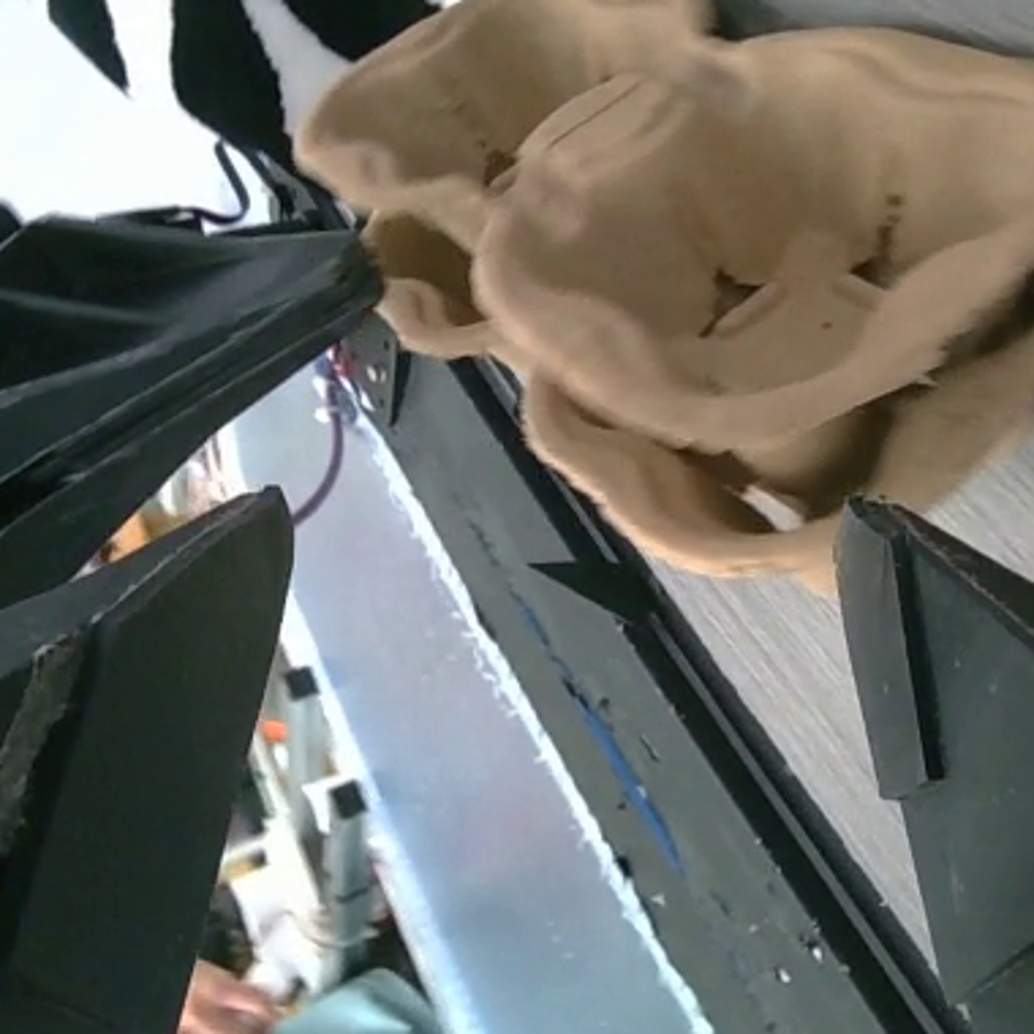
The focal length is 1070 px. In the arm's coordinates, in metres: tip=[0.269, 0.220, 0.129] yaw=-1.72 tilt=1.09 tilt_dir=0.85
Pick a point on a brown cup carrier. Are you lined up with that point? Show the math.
Brown cup carrier: pixel (793, 270)
Where the gripper would land if it went straight down: (885, 430)
Offset right in the picture ~ -0.056 m
Offset up in the picture ~ 0.011 m
Picture right, in the arm's axes = (cos(yaw), sin(yaw)) = (cos(-1.72), sin(-1.72)) = (-0.149, -0.989)
Picture up, in the arm's axes = (-sin(yaw), cos(yaw)) = (0.989, -0.149)
Move = offset right * picture right + offset up * picture up = -0.056 * (-0.149, -0.989) + 0.011 * (0.989, -0.149) = (0.019, 0.054) m
Goal = tip + move = (0.269, 0.220) + (0.019, 0.054) = (0.288, 0.274) m
Length of the move = sqrt(0.019**2 + 0.054**2) = 0.057 m
Lined up (within 0.02 m)? 0.057 >= 0.02, so no
